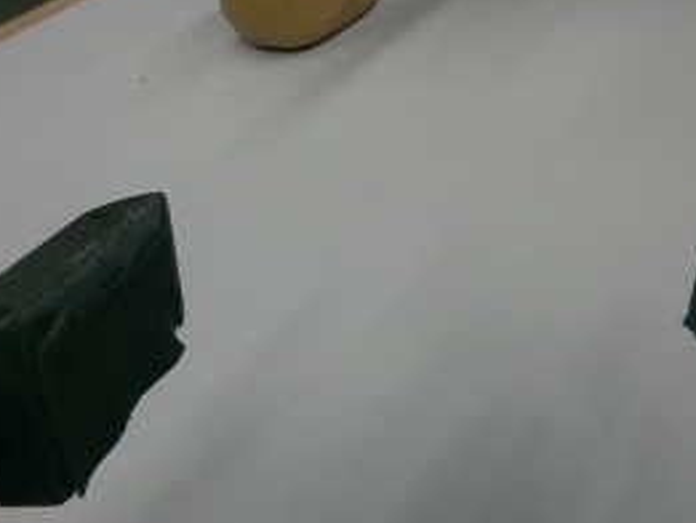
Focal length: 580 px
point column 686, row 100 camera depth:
8.0 in
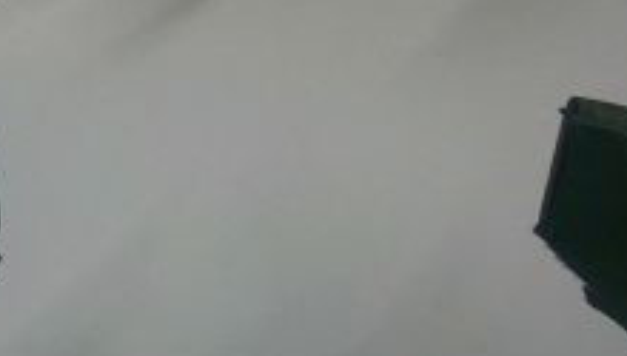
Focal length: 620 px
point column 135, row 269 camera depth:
6.7 in
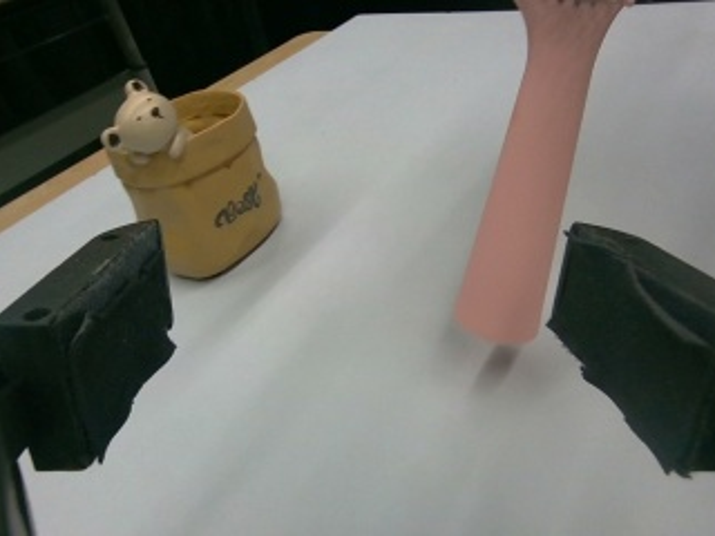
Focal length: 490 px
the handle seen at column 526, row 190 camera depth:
6.8 in
